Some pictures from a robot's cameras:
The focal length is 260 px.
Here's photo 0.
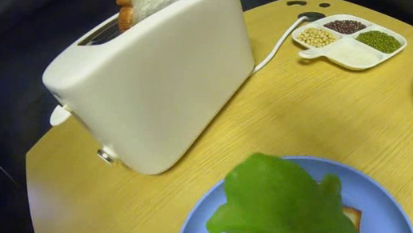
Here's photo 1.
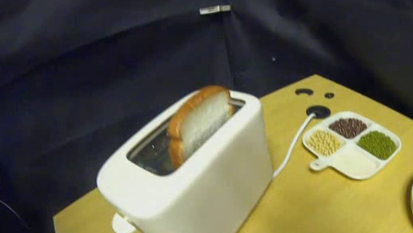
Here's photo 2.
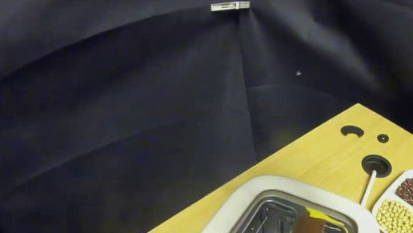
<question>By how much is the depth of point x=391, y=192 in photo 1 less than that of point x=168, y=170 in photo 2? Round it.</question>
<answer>0.46 m.</answer>
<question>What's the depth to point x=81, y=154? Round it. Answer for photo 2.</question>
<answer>0.65 m.</answer>
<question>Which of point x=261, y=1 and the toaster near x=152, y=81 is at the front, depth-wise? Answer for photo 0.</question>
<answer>The toaster near x=152, y=81.</answer>
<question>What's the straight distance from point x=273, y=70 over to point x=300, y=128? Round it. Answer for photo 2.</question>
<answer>0.22 m.</answer>
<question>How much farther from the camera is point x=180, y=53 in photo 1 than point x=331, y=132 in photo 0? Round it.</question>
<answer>0.62 m.</answer>
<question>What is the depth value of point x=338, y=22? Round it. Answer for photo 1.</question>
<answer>0.58 m.</answer>
